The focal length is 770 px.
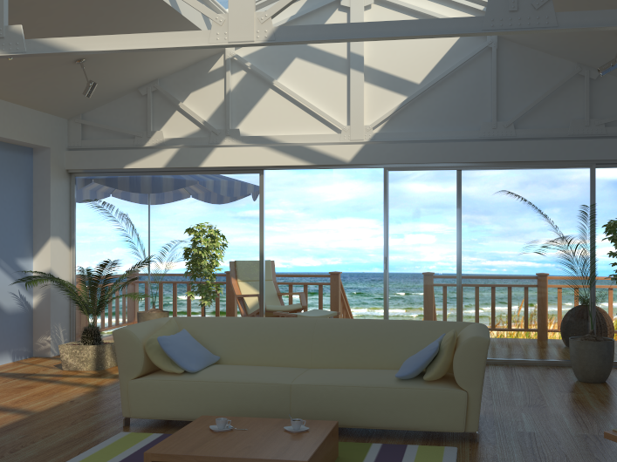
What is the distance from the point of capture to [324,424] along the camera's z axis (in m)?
4.22

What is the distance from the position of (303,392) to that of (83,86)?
4.47 meters

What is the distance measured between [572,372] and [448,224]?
185 cm

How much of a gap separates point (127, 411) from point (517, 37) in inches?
196

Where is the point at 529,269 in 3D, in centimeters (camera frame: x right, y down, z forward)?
(217, 38, 753)

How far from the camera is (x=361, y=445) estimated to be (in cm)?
452

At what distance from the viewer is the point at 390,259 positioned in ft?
25.7

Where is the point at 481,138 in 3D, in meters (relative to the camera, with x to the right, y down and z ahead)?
(1.71, -0.92, 7.62)

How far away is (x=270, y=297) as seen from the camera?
967cm

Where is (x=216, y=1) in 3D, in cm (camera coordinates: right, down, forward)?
(-91, -229, 778)

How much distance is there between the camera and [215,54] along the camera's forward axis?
826 cm

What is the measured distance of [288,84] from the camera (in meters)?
8.11

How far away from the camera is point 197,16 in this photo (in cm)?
739

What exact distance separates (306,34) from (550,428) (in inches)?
116

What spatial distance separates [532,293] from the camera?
296 inches

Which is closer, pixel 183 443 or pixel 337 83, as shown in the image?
pixel 183 443

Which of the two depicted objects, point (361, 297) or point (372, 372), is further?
point (361, 297)

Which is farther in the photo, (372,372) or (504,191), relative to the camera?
(504,191)

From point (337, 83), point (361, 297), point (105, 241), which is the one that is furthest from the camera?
point (361, 297)

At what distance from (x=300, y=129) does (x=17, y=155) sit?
9.50 ft

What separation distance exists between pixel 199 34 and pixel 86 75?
3855 mm

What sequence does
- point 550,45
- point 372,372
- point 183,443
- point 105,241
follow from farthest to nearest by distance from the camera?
point 105,241 > point 550,45 > point 372,372 > point 183,443

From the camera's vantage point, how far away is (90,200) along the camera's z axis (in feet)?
28.2
